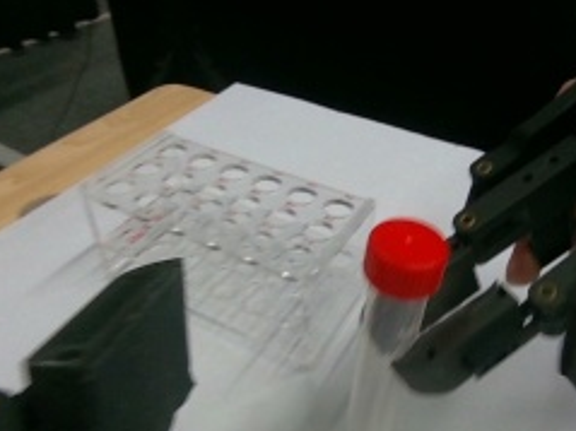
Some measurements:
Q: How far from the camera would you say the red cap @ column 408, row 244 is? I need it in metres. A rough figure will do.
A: Approximately 0.13m.
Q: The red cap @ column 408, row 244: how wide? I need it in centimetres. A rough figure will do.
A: It's about 2cm across.
